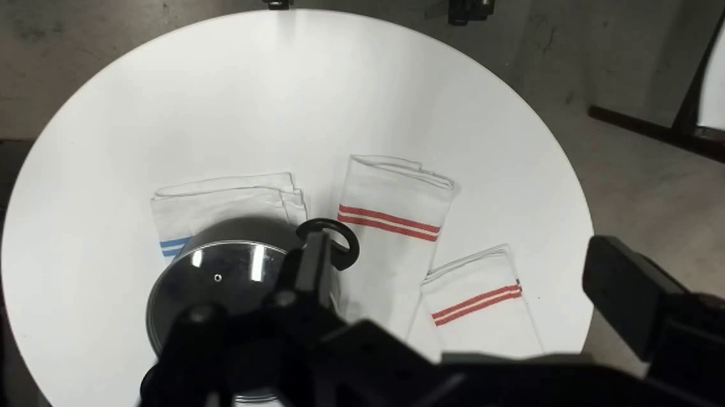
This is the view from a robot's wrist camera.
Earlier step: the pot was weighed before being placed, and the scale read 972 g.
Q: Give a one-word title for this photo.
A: Tabletop
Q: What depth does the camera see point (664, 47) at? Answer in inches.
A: 51.3 inches
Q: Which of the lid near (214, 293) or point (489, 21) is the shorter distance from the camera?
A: the lid near (214, 293)
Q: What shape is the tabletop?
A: Round
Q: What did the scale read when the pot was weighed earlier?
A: 972 g
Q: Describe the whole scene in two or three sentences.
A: A white round table holds three folded white cloths, two with red stripes and one with blue stripes. A shiny pot with a dark lid and black handles sits partly over the blue-striped cloth. Dark gripper parts show at the bottom and right edges, and a grey floor surrounds the table.
